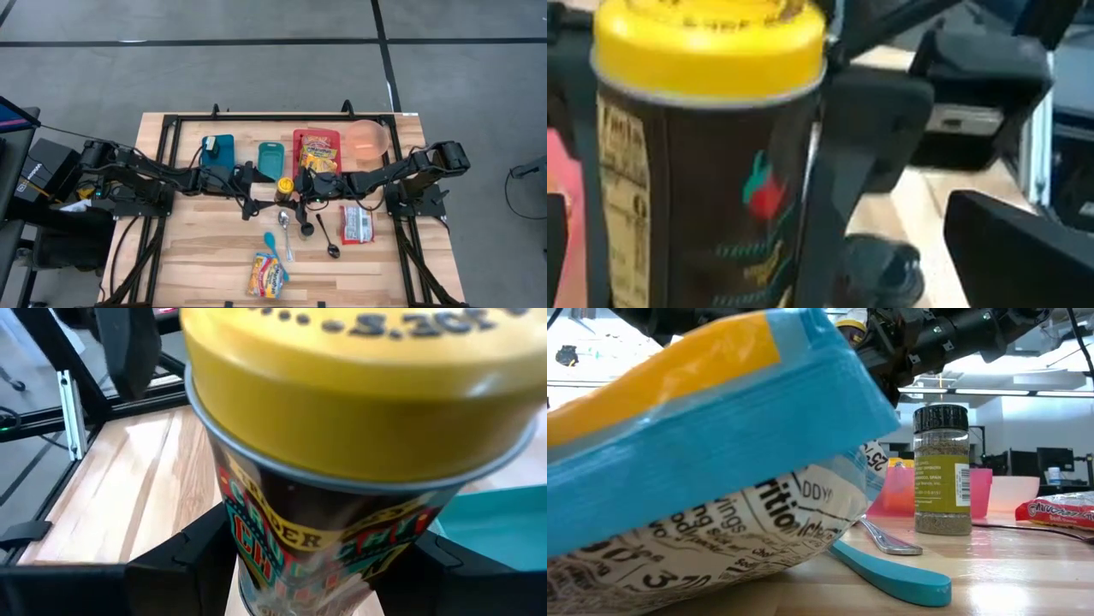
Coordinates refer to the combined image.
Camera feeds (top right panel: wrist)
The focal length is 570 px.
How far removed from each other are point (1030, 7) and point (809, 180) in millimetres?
499

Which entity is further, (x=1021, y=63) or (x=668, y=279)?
(x=1021, y=63)

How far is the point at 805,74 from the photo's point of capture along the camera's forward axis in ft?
0.365

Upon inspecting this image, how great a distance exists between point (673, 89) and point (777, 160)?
0.027 m

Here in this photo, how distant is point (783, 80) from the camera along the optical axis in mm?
107

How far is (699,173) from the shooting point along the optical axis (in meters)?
0.110

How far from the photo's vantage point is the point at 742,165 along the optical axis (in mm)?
112

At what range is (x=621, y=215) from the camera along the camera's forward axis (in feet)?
0.402

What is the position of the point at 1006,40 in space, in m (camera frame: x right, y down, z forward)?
(0.053, -0.033, 0.175)

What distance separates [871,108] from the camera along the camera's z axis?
0.527ft

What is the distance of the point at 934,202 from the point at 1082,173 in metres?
0.254

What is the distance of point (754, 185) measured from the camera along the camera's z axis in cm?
11.6

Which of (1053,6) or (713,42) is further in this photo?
(1053,6)

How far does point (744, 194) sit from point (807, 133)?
0.064 ft

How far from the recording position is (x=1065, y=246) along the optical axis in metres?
0.090

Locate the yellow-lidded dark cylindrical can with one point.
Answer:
(707, 194)

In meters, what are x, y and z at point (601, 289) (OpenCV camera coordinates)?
(-0.057, 0.035, 0.141)

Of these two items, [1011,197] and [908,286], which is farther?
[1011,197]
